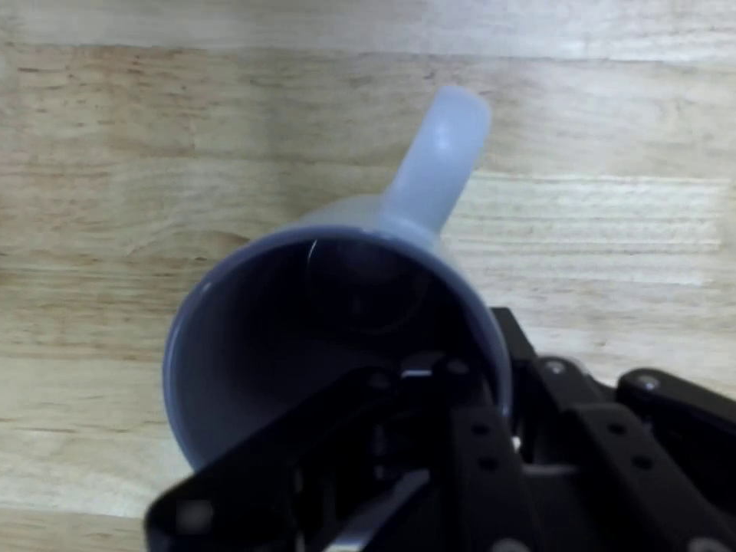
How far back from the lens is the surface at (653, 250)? ~27.2 centimetres
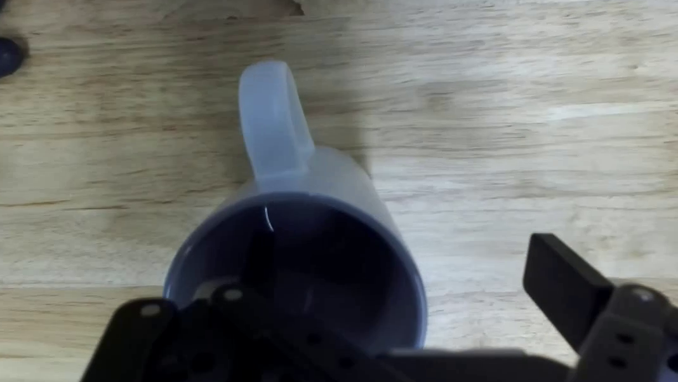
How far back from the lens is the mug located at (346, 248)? ~26.1 centimetres
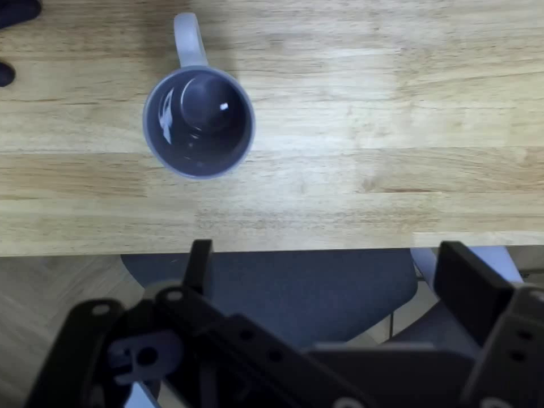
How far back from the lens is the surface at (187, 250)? ~48.5 centimetres
